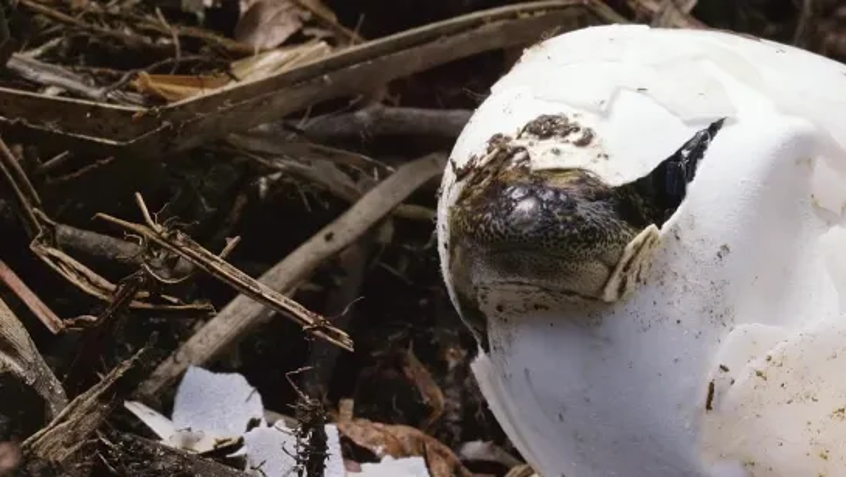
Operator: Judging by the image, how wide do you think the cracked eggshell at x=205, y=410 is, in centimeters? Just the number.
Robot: 0.9
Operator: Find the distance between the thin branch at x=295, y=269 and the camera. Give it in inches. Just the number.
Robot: 7.7
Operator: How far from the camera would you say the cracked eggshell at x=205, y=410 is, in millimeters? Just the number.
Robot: 185
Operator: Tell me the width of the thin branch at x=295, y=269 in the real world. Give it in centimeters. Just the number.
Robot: 0.3
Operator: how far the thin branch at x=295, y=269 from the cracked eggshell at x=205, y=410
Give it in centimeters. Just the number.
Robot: 2.1
